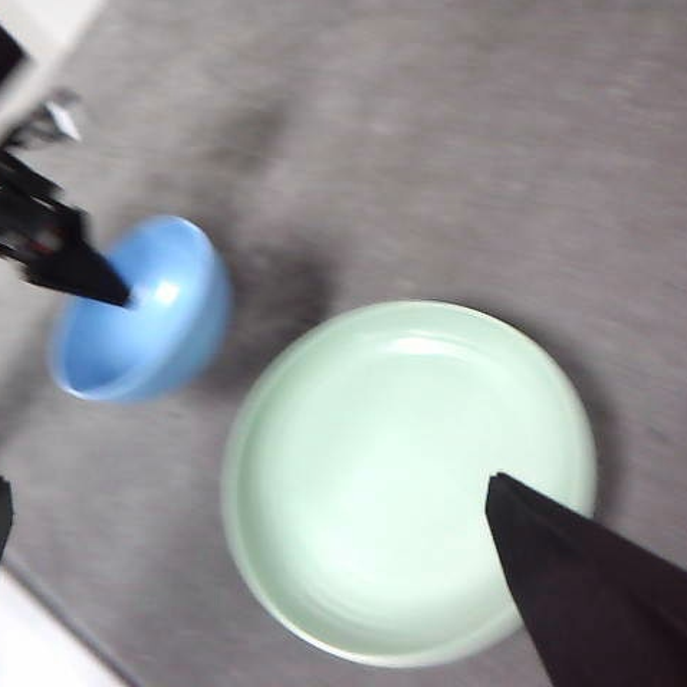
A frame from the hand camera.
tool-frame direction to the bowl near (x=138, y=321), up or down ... Down.
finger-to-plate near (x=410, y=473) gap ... 27 cm.
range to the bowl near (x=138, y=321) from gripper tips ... 38 cm.
